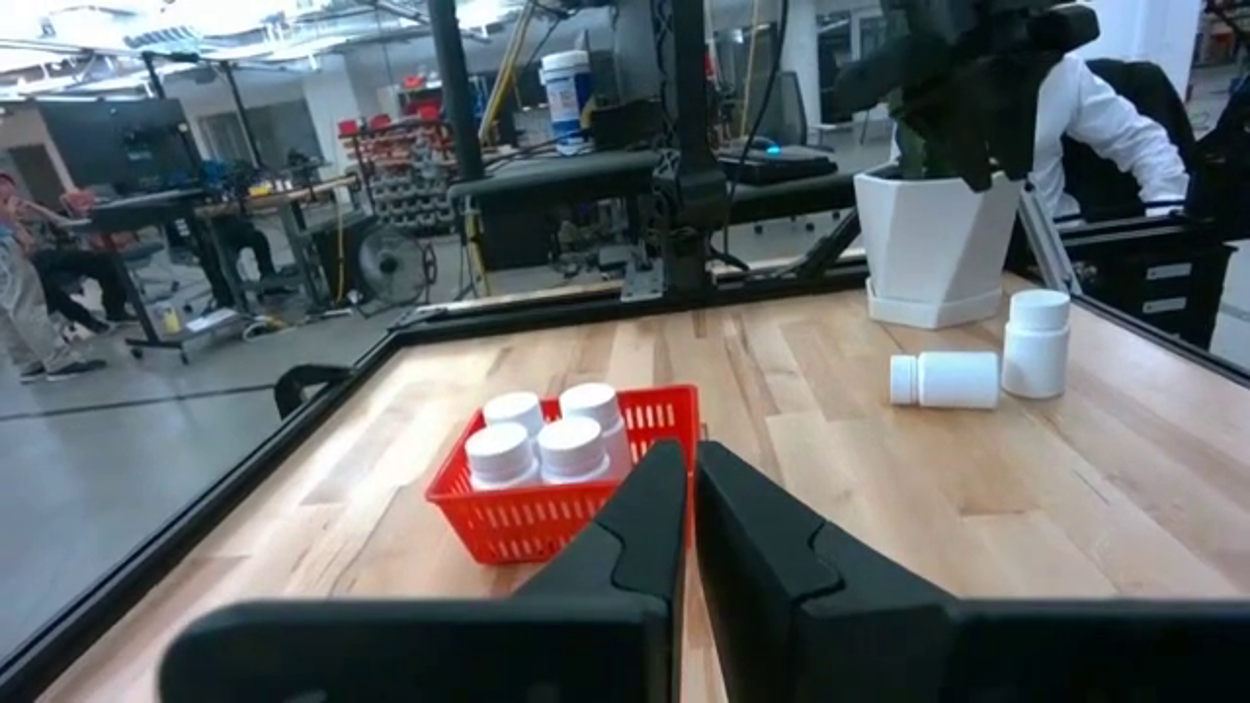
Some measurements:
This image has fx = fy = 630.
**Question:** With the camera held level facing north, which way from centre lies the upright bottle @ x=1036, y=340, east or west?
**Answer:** East.

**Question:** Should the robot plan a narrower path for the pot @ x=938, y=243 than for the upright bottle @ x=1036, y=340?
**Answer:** No.

